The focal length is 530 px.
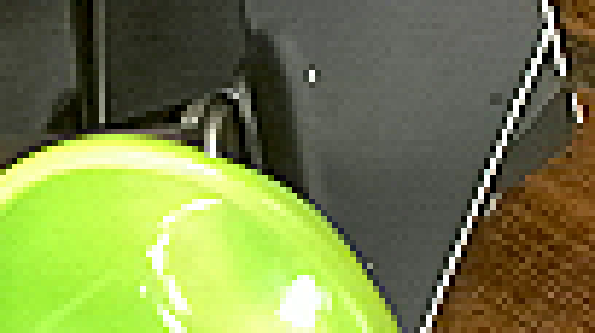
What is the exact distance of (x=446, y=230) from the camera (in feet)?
1.258

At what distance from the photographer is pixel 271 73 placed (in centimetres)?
44.7

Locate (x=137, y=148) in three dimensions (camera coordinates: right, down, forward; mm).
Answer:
(-44, -5, 145)

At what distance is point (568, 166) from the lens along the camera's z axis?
25.23 inches

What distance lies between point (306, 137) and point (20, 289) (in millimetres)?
299

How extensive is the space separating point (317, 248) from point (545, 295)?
61.3cm

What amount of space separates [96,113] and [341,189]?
277 millimetres

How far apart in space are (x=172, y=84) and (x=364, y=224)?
0.229 metres

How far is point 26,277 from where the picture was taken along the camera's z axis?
0.497 feet

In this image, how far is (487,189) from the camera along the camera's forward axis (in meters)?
0.378

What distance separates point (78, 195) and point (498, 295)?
2.064 feet

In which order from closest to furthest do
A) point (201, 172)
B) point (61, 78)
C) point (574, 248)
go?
1. point (201, 172)
2. point (61, 78)
3. point (574, 248)

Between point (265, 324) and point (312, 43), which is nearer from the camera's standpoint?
point (265, 324)

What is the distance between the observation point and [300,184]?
0.431 m

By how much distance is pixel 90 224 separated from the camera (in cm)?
15.6

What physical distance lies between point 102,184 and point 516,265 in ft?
2.032

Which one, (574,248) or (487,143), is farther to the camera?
(574,248)

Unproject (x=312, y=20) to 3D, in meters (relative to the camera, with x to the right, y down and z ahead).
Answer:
(0.012, -0.121, 0.436)

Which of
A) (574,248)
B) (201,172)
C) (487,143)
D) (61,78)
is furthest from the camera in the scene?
(574,248)

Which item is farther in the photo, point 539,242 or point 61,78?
point 539,242

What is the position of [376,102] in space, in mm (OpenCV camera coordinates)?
(62, -50, 414)

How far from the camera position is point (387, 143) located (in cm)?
40.8

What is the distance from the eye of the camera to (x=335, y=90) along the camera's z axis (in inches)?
16.78
